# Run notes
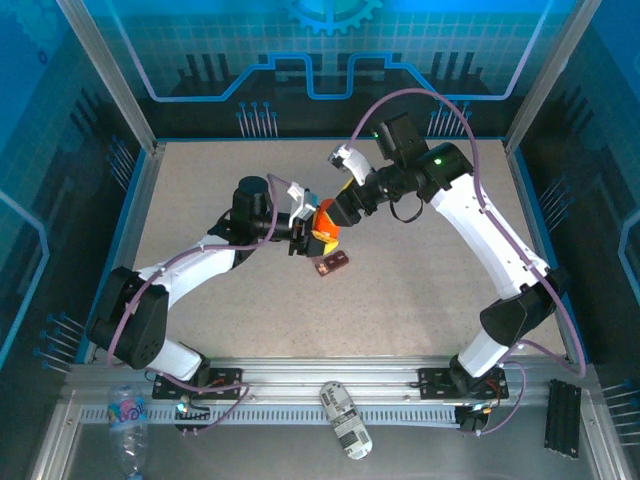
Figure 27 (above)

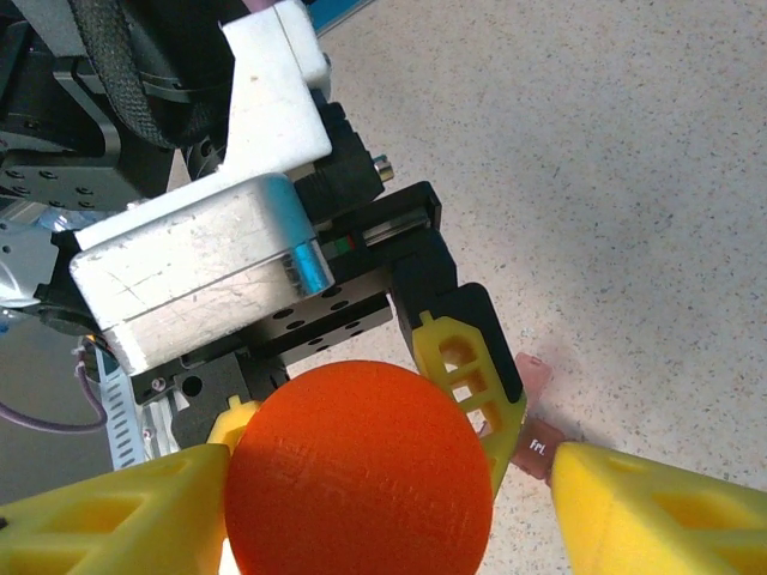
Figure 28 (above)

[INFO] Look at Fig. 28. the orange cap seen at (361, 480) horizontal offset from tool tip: left by 0.6 cm
